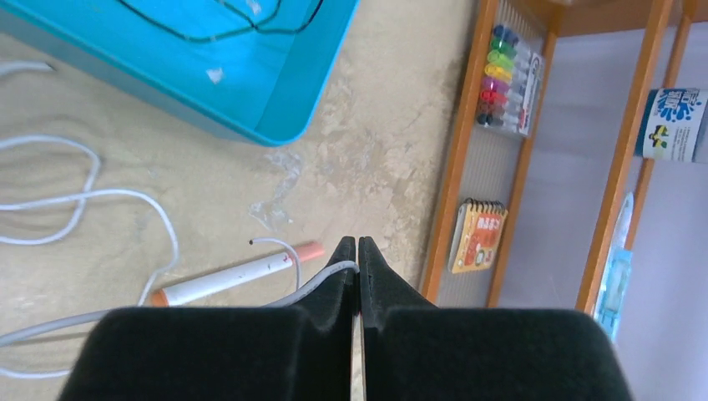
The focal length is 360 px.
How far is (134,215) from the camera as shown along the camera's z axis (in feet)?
0.66

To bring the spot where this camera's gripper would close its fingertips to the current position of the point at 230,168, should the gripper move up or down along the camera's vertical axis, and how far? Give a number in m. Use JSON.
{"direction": "up", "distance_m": 0.040}

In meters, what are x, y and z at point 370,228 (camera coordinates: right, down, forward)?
(0.009, 0.020, 0.337)

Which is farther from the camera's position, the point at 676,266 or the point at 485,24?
the point at 676,266

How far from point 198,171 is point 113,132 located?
48 mm

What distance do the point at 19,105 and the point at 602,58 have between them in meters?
0.56

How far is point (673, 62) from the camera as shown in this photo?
38.1 cm

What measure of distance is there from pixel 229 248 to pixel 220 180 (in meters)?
0.05

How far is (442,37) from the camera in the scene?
0.35 m

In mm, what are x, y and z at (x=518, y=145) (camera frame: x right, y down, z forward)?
(213, -82, 486)

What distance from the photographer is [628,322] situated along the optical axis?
429 mm

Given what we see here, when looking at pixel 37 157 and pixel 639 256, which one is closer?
pixel 37 157

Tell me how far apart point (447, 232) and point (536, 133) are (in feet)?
0.79

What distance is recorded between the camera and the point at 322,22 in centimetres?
22.1

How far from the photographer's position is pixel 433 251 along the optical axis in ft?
1.26

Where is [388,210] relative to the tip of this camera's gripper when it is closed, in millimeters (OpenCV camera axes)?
(28, -11, 201)

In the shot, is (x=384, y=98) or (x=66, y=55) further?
(x=384, y=98)

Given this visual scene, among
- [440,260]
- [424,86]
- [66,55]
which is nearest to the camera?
[66,55]

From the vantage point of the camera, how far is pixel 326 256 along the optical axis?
30.6cm

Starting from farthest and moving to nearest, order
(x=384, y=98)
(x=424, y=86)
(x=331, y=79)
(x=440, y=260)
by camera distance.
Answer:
1. (x=440, y=260)
2. (x=424, y=86)
3. (x=384, y=98)
4. (x=331, y=79)

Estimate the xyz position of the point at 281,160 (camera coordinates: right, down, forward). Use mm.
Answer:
(-56, -32, 258)

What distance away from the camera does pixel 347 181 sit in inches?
12.03

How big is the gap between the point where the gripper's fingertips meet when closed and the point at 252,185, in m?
0.12

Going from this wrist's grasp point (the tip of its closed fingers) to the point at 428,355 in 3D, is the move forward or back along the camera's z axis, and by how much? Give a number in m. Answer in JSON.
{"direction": "back", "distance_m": 0.118}

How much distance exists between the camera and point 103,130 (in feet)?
0.60

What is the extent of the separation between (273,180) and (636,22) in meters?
0.43

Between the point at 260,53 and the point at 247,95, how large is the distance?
2.8 cm
